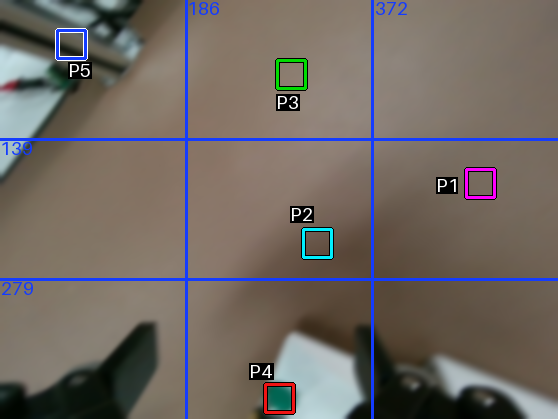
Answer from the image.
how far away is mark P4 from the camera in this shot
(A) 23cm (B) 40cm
B
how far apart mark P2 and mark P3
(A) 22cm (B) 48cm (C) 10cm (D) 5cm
A
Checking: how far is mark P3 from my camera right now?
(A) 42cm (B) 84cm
A
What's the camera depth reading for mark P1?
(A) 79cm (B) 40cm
B
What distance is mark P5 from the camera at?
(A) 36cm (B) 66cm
A
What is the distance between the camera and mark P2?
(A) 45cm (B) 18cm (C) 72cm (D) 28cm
A
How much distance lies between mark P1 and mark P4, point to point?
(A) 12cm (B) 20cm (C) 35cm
C
